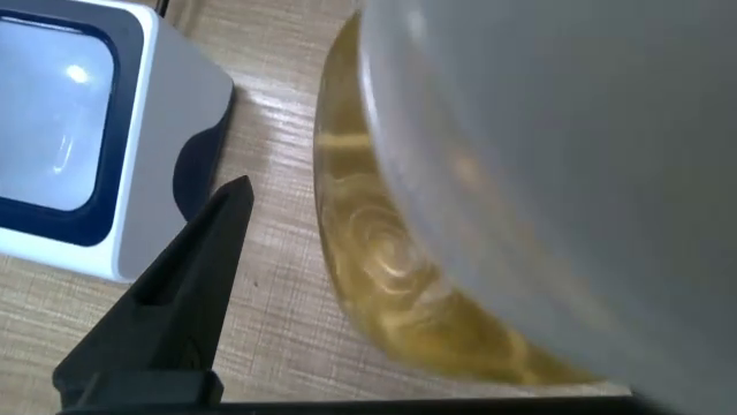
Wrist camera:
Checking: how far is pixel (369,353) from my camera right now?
174 millimeters
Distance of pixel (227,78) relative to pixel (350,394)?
165 millimeters
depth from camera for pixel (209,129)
184 millimeters
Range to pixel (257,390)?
172 millimeters
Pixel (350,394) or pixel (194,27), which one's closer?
pixel (350,394)
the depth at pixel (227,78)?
190 millimeters
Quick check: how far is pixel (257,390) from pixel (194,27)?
188 millimeters
